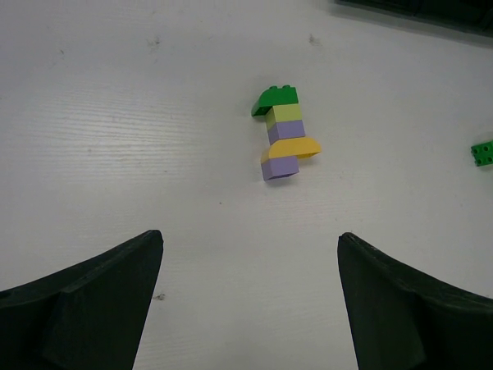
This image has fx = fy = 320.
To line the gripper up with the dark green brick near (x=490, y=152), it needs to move 32.4 cm to the right.
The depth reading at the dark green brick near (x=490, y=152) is 43.7 cm.
